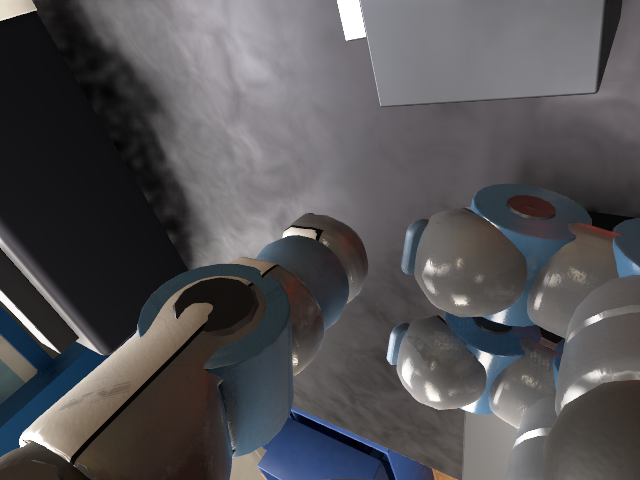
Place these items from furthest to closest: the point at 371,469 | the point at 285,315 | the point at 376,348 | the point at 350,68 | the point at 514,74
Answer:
the point at 371,469
the point at 376,348
the point at 350,68
the point at 514,74
the point at 285,315

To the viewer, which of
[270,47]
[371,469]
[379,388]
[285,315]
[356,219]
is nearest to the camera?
[285,315]

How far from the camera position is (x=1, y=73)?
60.2cm

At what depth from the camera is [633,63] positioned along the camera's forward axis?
297mm

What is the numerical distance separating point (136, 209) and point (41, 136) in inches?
7.68

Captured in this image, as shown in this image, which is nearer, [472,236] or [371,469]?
[472,236]

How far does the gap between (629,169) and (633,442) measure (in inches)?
14.75

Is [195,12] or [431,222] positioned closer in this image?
[431,222]

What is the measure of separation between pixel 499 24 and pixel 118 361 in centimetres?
22.7

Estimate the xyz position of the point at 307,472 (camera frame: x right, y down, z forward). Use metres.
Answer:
(-0.052, 0.975, 1.772)

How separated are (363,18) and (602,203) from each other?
0.884 feet

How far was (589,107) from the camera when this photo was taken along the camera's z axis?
32.7cm

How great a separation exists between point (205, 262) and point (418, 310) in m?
0.450

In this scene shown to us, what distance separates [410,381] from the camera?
0.314 ft

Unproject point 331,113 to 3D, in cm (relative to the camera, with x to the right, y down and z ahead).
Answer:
(1.2, -13.7, 45.9)

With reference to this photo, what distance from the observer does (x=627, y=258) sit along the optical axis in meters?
0.067

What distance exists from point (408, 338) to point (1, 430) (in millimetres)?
2512

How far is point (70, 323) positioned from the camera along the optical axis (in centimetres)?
75.0

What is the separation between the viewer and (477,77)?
231mm

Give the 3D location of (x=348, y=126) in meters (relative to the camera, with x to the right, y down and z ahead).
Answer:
(0.031, -0.123, 0.458)

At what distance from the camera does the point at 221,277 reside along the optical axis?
0.261ft

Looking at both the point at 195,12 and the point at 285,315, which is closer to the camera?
the point at 285,315

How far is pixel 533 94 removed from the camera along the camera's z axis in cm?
22.2
